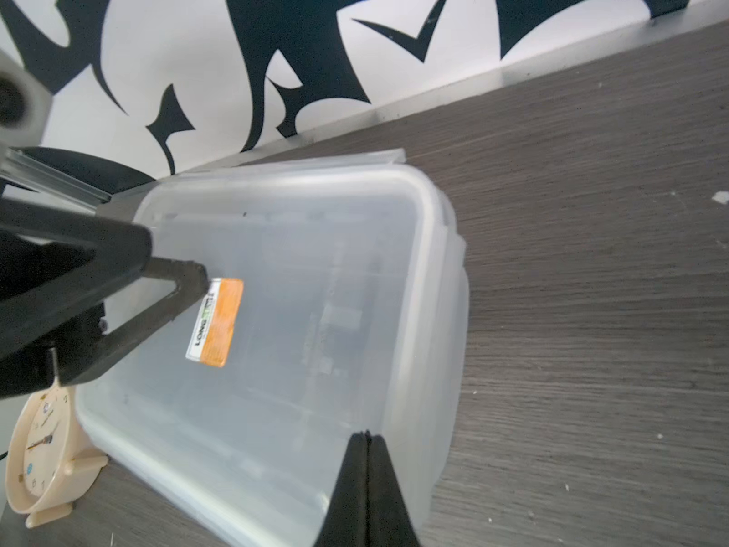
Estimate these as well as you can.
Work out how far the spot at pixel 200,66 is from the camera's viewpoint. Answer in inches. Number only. 11.9
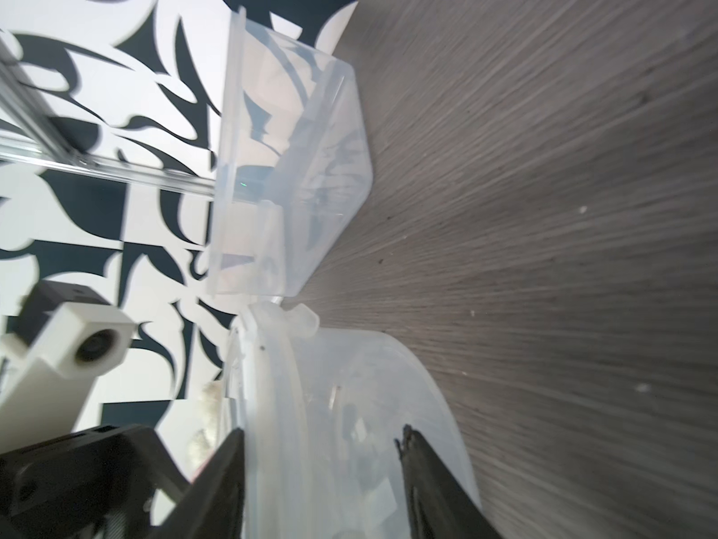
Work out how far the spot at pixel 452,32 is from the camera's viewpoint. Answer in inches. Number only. 6.1
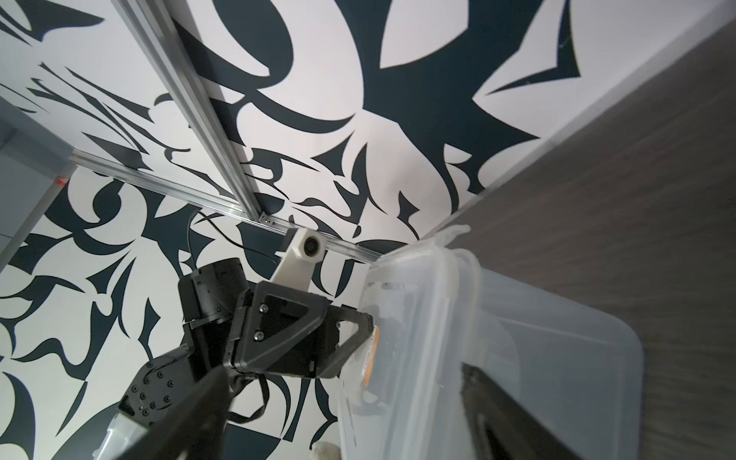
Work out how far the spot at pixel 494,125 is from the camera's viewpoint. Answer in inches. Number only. 11.0
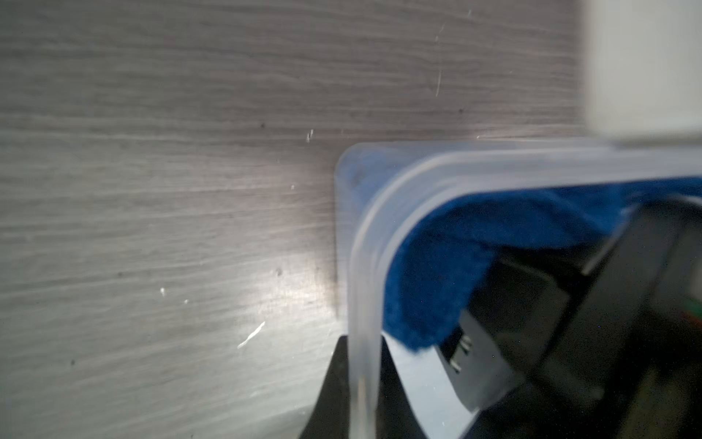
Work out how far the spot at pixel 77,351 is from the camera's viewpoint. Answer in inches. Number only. 5.0
